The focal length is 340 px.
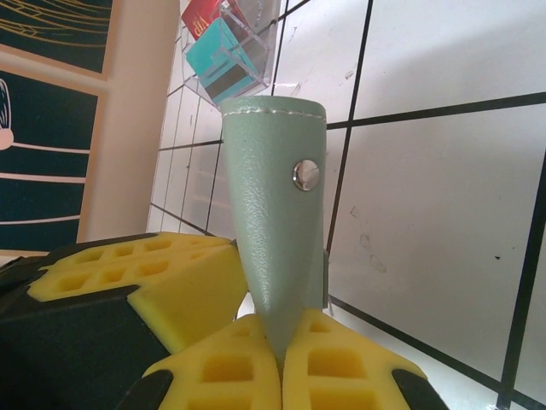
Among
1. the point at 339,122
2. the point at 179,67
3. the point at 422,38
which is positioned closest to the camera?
the point at 422,38

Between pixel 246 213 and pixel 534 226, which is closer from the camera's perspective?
pixel 246 213

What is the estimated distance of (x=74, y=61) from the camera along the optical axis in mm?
606

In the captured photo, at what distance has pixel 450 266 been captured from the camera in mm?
133

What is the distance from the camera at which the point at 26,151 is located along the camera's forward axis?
0.59 meters

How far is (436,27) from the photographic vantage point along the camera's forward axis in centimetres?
15.2

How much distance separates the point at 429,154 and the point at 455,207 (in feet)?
0.09

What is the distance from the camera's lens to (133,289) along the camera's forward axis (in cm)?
9.1

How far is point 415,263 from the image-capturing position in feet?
0.48

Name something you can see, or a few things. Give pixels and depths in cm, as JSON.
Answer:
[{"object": "small metal snap", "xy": [305, 173], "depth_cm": 6.9}]

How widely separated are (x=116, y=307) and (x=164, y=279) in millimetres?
14

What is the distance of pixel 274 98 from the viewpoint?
68mm

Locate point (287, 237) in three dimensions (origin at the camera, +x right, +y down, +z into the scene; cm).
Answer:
(0.3, 0.6, 7.1)

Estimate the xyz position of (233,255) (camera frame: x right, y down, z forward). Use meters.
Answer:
(-0.013, 0.016, 0.113)

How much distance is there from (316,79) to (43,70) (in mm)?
584

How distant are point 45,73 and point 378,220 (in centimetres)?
66.4

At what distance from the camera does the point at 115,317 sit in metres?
0.09

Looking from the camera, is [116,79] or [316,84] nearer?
[316,84]
